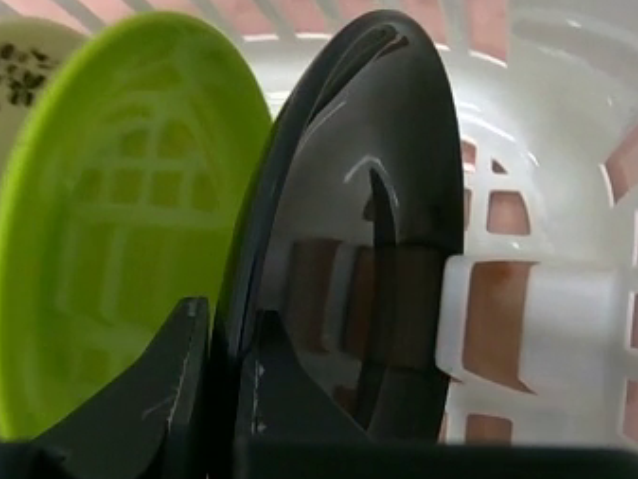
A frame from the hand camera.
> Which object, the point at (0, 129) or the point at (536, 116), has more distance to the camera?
the point at (536, 116)
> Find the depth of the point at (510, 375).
about 227 millimeters
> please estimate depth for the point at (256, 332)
about 123 millimeters
